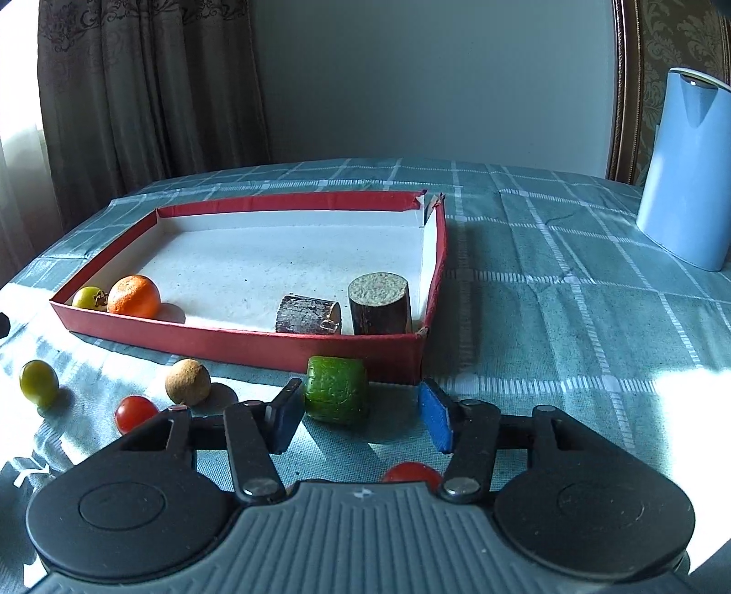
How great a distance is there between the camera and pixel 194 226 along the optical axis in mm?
346

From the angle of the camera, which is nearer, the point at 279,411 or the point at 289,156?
the point at 279,411

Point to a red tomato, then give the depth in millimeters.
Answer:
(411, 473), 113 millimeters

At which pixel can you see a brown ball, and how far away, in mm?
[187, 375], 158 mm

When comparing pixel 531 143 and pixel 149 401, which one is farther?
pixel 531 143

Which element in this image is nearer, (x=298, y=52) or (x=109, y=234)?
(x=109, y=234)

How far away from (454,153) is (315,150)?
20.35 inches

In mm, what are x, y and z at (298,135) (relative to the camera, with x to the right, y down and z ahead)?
(-241, -637, 1162)

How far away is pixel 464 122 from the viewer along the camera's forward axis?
90.2cm

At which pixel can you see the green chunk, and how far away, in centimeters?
[336,395], 14.1 centimeters

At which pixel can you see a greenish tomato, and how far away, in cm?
(89, 297), 21.0 cm

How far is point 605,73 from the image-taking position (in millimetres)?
591

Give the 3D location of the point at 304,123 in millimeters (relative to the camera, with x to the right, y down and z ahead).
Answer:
(-216, -670, 1122)

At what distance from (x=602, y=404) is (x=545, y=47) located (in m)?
0.992

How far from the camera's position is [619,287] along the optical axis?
22.1 centimetres

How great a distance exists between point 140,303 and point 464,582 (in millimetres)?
246

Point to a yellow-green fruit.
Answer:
(39, 381)

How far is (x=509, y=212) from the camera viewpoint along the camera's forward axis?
1.126ft

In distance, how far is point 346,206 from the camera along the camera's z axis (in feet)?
1.025

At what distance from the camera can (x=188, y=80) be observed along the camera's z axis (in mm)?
793

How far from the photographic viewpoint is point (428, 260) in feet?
0.822

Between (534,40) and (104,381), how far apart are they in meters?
1.127

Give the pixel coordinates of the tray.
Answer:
(238, 341)
